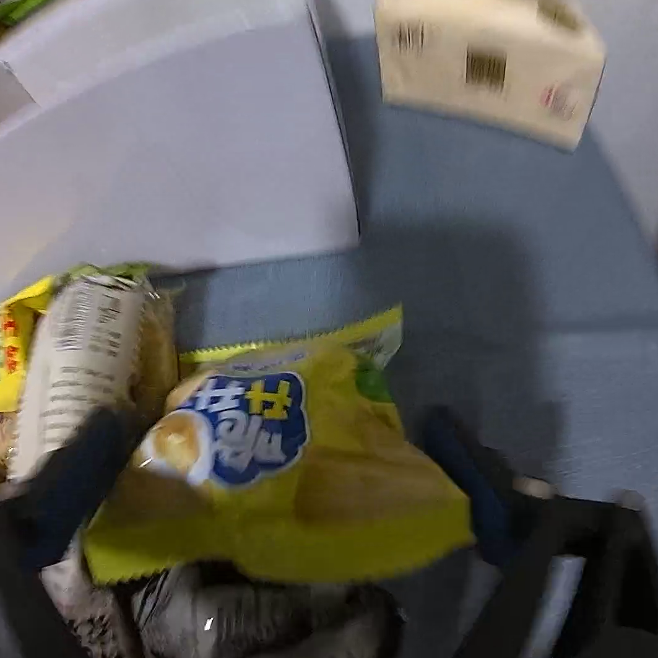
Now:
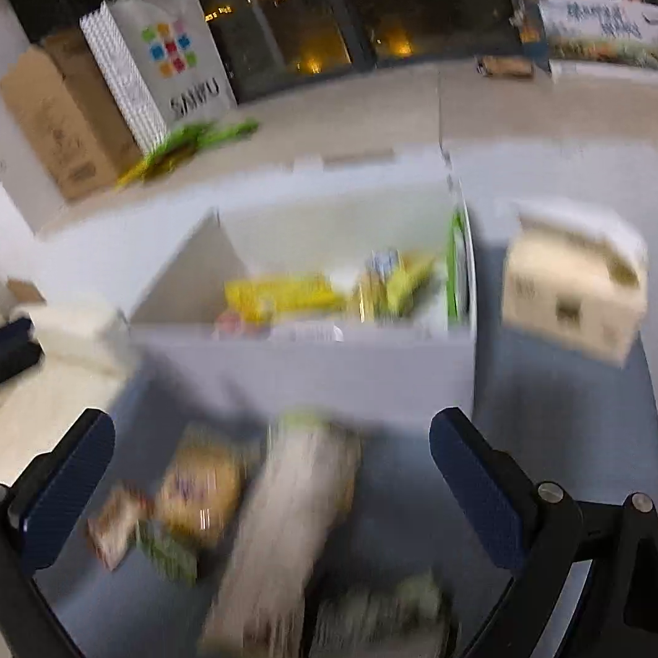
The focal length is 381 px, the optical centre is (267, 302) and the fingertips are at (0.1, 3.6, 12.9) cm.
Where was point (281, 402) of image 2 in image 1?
[84, 253]
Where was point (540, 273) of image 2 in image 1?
[430, 12]
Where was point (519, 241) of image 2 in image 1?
out of view
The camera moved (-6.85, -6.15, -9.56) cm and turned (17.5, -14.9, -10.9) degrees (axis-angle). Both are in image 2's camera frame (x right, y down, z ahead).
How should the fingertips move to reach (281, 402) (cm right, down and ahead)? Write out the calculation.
Match in image 1: (84, 253)
Lens distortion: too large to triangulate
Estimated depth ≈ 30.4 cm
Right of the camera ≈ 1.1 cm
Down from the camera ≈ 8.2 cm
From the fingertips = (right, down, depth) - fingertips = (1.1, 8.2, 30.4) - (0.1, 3.6, 12.9) = (1.0, 4.6, 17.5) cm
If I closed now, would that point be between the fingertips? no
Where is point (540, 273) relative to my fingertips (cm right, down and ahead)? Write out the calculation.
Match in image 1: (430, 12)
Lens distortion: too large to triangulate
Estimated depth ≈ 24.5 cm
Right of the camera ≈ 21.6 cm
Down from the camera ≈ -2.3 cm
From the fingertips = (right, down, depth) - fingertips = (21.6, -2.3, 24.5) - (0.1, 3.6, 12.9) = (21.5, -5.9, 11.6) cm
If I closed now, would that point be between the fingertips? no
